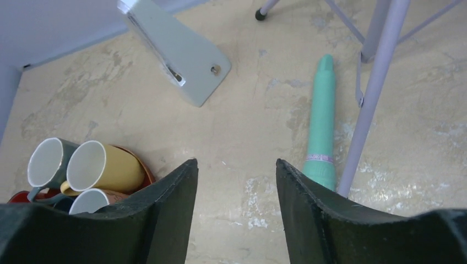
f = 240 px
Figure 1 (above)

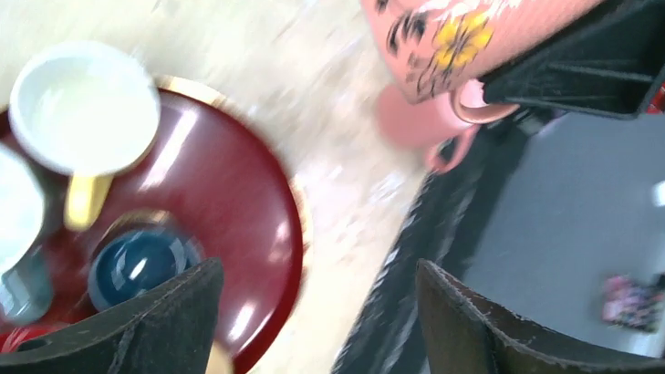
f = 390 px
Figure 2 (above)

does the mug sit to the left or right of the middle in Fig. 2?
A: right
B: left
B: left
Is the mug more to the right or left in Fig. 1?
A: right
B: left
B: left
